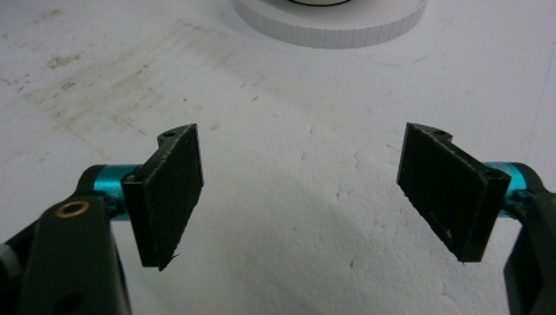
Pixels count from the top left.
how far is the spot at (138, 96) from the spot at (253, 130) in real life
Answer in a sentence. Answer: The real-world distance between the spot at (253, 130) and the spot at (138, 96) is approximately 3.2 inches.
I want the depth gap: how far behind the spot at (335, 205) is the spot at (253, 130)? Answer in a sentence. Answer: The depth offset of the spot at (253, 130) relative to the spot at (335, 205) is 1.1 inches.
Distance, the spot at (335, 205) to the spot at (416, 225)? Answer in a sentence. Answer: Taking depth into account, the spot at (335, 205) and the spot at (416, 225) are 1.5 inches apart.
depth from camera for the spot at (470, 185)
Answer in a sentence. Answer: Looking through the camera, the spot at (470, 185) is about 2.9 inches away.
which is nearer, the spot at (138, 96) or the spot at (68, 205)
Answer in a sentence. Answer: Of the spot at (68, 205) and the spot at (138, 96), the one nearer the lens is the spot at (68, 205).
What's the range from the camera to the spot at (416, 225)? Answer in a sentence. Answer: The distance between the lens and the spot at (416, 225) is 5.1 inches.
